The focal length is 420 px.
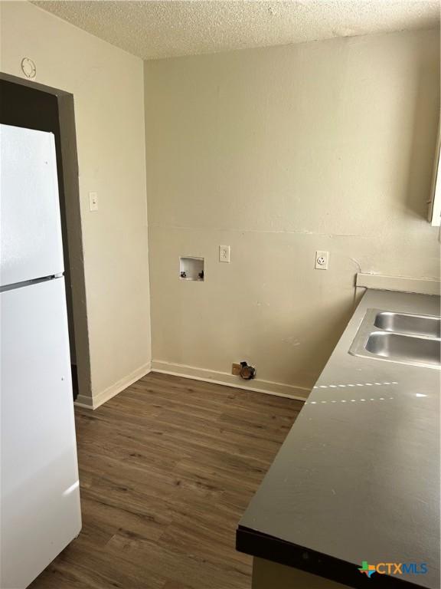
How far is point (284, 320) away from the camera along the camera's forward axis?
9.89 feet

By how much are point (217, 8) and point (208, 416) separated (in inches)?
93.7

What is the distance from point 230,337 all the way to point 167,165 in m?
1.38

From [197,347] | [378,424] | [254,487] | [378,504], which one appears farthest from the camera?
[197,347]

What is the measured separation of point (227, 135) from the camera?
114 inches

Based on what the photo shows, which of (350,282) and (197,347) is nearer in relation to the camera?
(350,282)

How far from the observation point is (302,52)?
8.52 ft

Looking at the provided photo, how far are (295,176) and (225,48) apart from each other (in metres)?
0.95

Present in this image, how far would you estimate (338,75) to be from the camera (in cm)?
254

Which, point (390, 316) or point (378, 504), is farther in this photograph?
point (390, 316)

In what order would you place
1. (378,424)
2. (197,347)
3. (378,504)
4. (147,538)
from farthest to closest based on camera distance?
(197,347) > (147,538) > (378,424) > (378,504)

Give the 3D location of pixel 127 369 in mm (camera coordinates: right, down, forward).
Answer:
(-728, 584, 3262)

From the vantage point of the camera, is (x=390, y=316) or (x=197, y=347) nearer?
(x=390, y=316)

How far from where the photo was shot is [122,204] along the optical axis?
3.00 m

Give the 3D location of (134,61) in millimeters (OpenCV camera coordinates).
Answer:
(-605, -1633, 2930)

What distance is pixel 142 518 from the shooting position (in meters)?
1.95

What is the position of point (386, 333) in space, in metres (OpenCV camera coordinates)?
(0.79, 0.18, 1.98)

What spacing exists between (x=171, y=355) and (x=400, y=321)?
1884 millimetres

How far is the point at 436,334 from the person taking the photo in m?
2.16

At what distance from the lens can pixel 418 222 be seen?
2.52 metres

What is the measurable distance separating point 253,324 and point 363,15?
1.98 meters

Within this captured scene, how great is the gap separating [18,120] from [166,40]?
4.84ft

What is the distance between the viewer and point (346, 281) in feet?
9.10
